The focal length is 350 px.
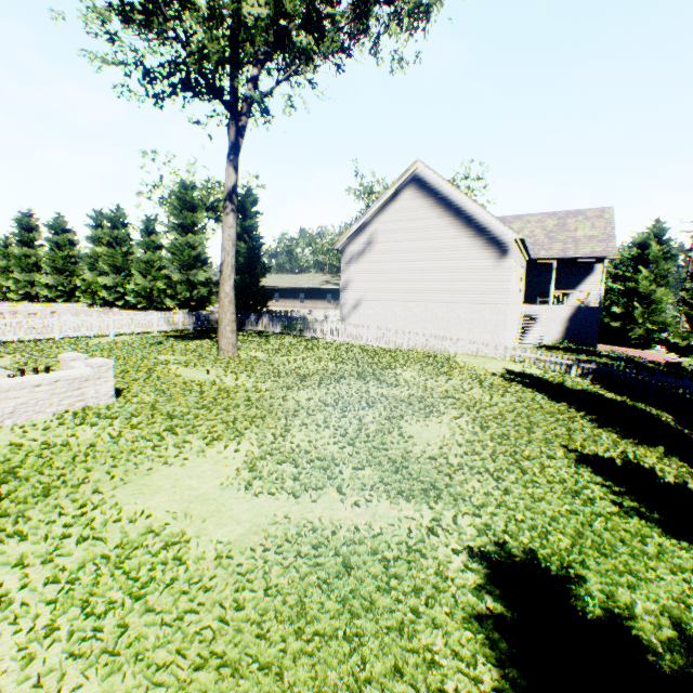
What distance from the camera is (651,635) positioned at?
351cm

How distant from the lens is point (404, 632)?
3.22 m

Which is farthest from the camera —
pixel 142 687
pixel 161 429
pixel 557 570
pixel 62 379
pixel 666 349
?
pixel 666 349

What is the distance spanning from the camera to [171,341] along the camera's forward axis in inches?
749

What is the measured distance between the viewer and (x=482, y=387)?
1153cm

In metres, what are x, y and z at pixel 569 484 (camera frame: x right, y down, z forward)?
(3.95, 2.45, 6.15)

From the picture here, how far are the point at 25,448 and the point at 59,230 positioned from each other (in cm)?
4960

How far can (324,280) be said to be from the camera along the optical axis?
172 feet

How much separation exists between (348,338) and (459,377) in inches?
385

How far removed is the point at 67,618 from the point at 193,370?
968 cm

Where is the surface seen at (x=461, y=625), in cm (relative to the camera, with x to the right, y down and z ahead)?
(112, 271, 336)

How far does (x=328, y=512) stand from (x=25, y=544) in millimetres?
3388

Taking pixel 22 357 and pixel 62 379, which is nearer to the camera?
pixel 62 379

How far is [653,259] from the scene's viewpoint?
104 feet

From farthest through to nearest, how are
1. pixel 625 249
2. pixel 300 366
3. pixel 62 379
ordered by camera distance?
pixel 625 249
pixel 300 366
pixel 62 379

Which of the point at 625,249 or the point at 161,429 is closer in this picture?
the point at 161,429

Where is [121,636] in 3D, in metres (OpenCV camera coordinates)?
(-1.88, 2.43, 2.91)

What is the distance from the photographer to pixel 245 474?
5.47 metres

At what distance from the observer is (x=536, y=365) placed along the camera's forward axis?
15648 mm

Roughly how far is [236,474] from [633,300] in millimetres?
40953

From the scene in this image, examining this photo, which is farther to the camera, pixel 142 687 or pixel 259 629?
pixel 259 629

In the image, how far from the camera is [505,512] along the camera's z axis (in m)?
5.09

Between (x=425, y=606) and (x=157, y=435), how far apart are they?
5.26 m
